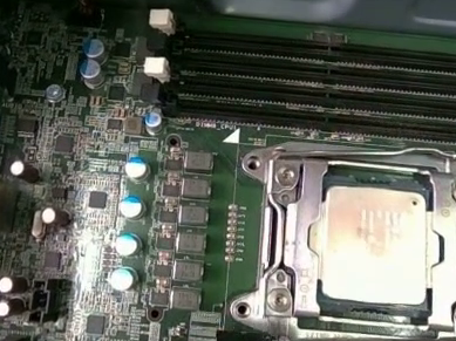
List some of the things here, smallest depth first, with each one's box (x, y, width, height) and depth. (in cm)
blue silver capacitor: [115, 232, 28, 25], 16.8 cm
blue silver capacitor: [118, 196, 27, 24], 17.0 cm
silver computer processor: [309, 186, 119, 119], 17.0 cm
blue silver capacitor: [124, 156, 26, 26], 17.3 cm
blue silver capacitor: [144, 109, 19, 27], 17.7 cm
blue silver capacitor: [79, 59, 27, 30], 18.0 cm
blue silver capacitor: [82, 36, 26, 28], 18.3 cm

